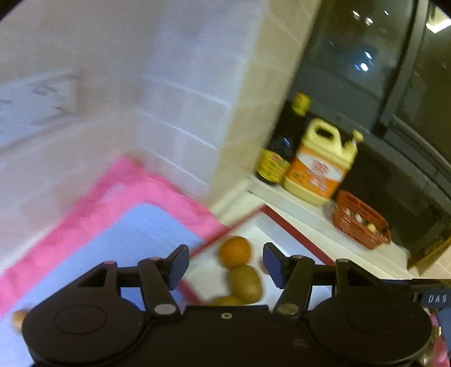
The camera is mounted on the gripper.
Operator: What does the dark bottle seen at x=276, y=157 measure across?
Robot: 7.4 cm
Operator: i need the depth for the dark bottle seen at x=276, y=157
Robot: 54.5 cm
